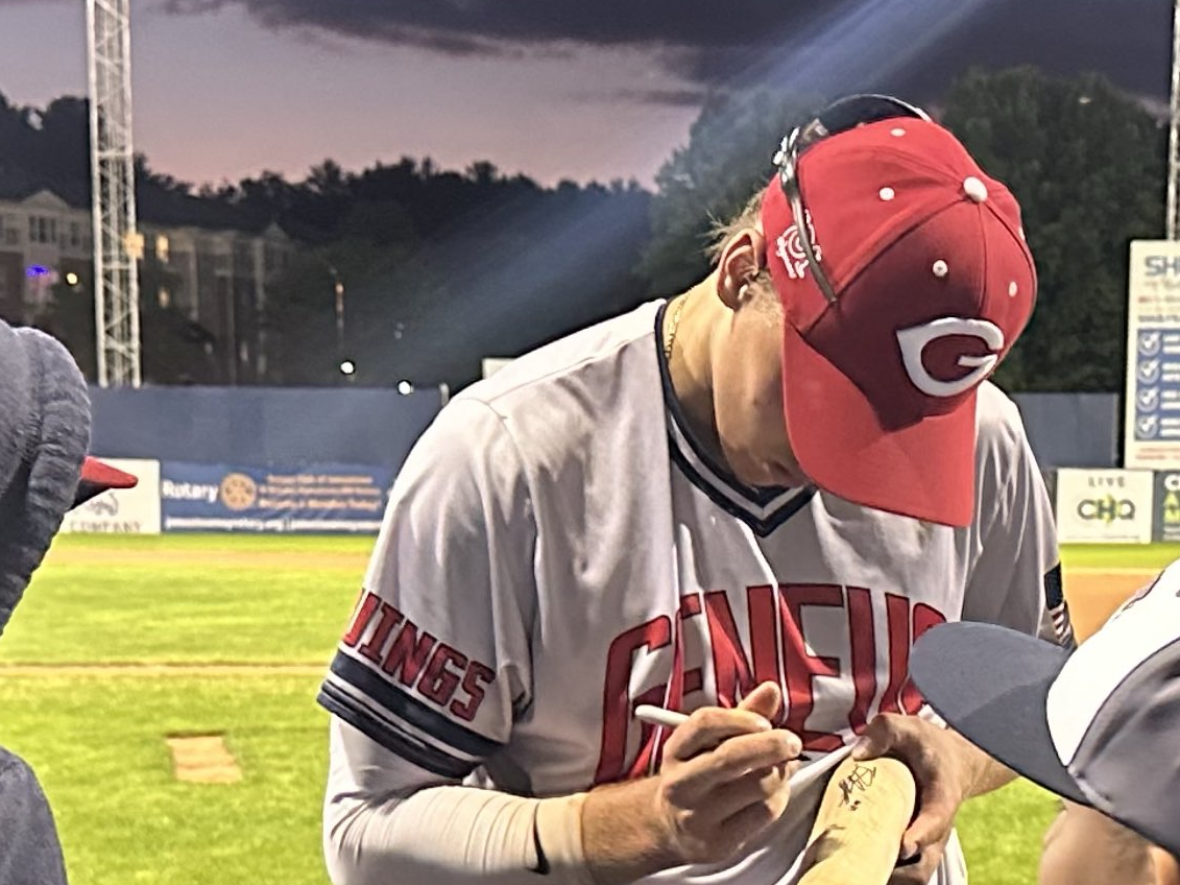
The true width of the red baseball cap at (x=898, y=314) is 0.16 m.
